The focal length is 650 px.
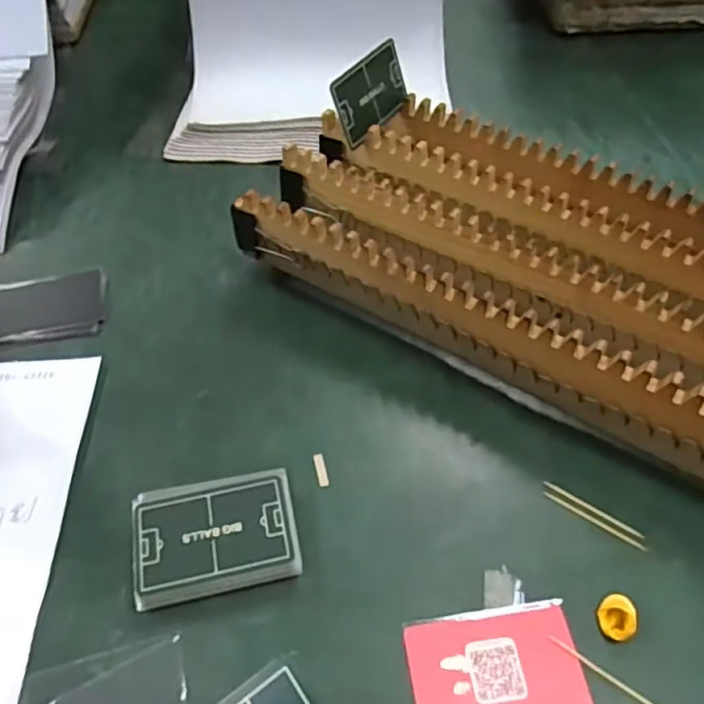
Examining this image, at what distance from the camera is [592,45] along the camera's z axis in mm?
724

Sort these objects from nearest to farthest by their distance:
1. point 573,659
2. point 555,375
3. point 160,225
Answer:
point 573,659 → point 555,375 → point 160,225

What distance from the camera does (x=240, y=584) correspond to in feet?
1.138

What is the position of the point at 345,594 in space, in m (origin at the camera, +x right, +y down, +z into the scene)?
(-0.003, 0.133, 0.355)

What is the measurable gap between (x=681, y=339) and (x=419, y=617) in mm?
225

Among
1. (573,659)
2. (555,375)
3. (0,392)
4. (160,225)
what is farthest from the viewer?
(160,225)

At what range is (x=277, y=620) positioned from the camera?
0.345 metres

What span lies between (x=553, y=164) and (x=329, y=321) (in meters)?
0.202

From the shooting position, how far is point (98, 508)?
0.383 meters

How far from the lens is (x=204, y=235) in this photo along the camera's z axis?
1.766ft

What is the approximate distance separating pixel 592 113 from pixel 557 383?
0.381 metres

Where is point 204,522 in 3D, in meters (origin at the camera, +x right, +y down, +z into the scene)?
(-0.082, 0.096, 0.361)

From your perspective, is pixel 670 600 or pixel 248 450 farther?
pixel 248 450

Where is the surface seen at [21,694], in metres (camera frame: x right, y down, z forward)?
(-0.163, 0.169, 0.319)

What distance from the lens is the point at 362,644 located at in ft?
1.107

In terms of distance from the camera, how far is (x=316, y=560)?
0.367 m

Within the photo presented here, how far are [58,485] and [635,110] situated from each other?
615mm

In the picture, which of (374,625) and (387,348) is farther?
(387,348)

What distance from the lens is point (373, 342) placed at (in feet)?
1.515

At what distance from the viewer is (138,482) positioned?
15.47 inches

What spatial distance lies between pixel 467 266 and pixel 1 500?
0.333 m

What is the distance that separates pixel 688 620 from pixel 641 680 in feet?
0.141
